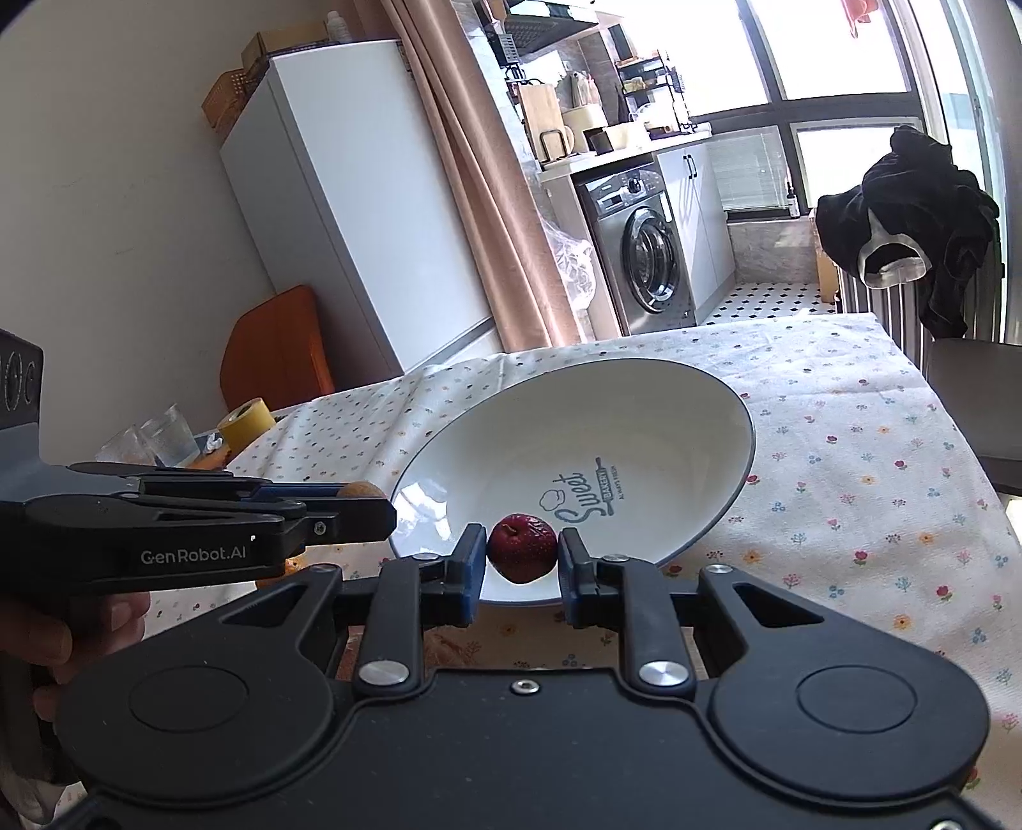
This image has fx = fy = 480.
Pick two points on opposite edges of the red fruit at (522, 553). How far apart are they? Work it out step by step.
Real span ≈ 2.1 cm
Endpoints: (522, 514), (522, 584)
Span in pixels = 584 - 514 = 70 px
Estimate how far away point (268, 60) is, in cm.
72.9
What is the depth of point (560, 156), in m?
1.556
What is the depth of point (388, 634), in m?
0.065
